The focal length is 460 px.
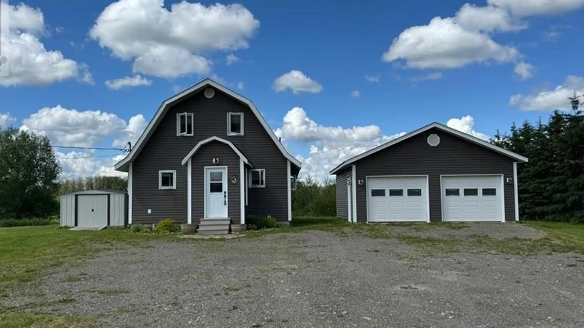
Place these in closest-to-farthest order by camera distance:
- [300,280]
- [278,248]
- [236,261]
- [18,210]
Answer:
[300,280], [236,261], [278,248], [18,210]

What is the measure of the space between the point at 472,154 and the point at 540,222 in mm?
5923

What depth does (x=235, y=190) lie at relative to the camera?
56.9ft

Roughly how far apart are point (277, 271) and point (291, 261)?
1210 mm

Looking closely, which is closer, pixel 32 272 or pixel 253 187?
pixel 32 272

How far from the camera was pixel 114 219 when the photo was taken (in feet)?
65.4

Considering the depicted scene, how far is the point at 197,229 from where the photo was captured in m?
16.8

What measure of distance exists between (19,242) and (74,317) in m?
10.2

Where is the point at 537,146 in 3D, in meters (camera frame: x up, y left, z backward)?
(0.89, -12.90, -24.54)

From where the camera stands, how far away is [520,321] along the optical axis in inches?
202

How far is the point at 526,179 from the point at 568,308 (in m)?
21.1

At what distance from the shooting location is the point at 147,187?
61.2 ft

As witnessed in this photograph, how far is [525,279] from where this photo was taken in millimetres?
7385

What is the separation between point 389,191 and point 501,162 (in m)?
4.63

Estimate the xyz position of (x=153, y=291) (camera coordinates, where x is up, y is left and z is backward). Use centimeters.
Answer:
(-189, 206, -669)

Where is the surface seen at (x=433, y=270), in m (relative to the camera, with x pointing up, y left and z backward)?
(-1.91, -2.53, -8.24)

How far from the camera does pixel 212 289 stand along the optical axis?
22.2 feet

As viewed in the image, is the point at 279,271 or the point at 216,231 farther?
the point at 216,231

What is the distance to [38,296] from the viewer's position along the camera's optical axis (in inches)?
250

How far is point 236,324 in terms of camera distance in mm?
4945

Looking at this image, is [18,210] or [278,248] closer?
[278,248]

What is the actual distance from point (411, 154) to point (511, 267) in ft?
35.3

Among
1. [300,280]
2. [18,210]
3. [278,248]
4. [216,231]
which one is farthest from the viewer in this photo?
[18,210]
